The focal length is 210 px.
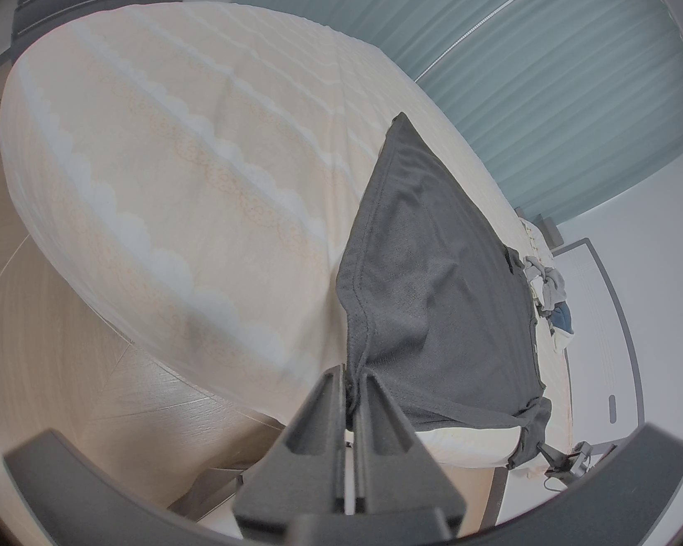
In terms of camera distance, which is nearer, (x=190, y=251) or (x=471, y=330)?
(x=190, y=251)

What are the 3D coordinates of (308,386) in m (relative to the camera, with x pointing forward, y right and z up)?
(0.115, -0.019, -0.065)

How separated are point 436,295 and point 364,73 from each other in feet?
1.663

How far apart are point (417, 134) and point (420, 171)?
0.365ft

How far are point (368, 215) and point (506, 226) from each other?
2.601 feet

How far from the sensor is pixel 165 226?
88 mm

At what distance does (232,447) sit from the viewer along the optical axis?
0.384 meters

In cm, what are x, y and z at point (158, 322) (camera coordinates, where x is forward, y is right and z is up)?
(9.0, -9.4, -2.7)

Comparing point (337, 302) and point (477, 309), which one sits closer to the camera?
point (337, 302)

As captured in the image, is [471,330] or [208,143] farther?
[471,330]

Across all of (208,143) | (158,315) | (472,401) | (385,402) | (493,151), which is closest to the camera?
(385,402)

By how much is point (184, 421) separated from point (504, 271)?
2.411 ft

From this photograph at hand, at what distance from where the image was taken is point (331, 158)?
0.175 meters

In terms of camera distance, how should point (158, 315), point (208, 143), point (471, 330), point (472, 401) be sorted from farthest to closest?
point (471, 330), point (472, 401), point (208, 143), point (158, 315)

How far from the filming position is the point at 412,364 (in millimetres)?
149

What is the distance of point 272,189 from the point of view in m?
0.130

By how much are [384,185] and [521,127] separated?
1709mm

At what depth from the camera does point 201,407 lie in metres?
0.372

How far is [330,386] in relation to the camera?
7.6cm

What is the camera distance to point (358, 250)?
0.150 meters

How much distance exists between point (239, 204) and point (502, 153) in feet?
6.063

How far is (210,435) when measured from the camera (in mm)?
361

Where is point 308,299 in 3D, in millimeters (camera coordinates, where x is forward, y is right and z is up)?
(123, -19, -15)
